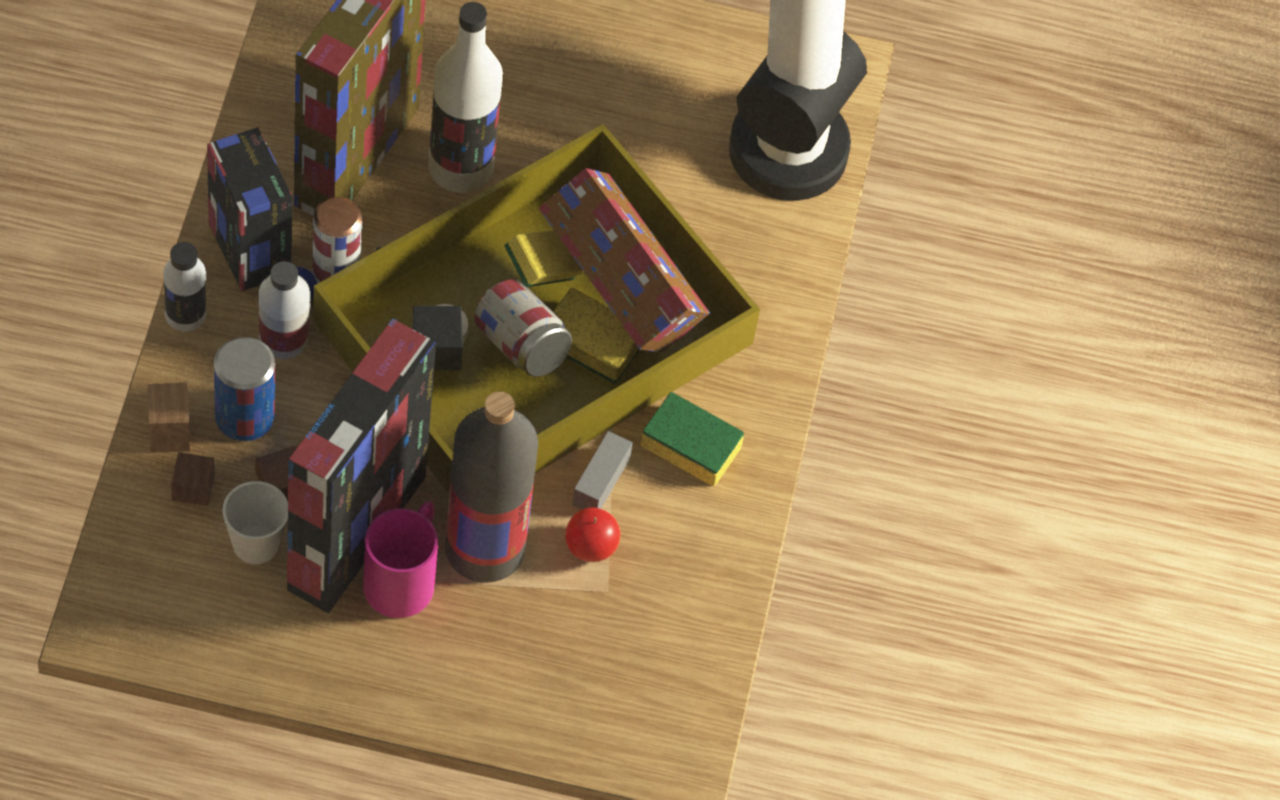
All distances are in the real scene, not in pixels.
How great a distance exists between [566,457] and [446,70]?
0.452 metres

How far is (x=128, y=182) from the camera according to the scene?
5.609 metres

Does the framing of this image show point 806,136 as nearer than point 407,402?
No

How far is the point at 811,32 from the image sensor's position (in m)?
4.333

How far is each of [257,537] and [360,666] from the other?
17.8cm

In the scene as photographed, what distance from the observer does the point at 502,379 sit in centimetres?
440.3

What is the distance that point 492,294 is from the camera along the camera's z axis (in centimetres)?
436.5

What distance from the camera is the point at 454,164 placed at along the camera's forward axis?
4.481 meters

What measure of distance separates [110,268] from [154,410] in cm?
129.1

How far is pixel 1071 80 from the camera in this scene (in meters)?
5.840

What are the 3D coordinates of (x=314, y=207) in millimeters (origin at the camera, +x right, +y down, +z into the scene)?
(-373, -220, 4480)

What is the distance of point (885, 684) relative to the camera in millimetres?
5302

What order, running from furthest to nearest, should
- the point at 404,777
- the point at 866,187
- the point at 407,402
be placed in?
the point at 866,187
the point at 404,777
the point at 407,402

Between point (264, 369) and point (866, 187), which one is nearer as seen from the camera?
point (264, 369)

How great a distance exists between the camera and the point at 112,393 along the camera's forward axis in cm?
543.1

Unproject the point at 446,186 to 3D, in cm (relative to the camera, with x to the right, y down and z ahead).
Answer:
(-22.4, -24.7, 452.5)

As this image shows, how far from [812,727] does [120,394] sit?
41.98 inches
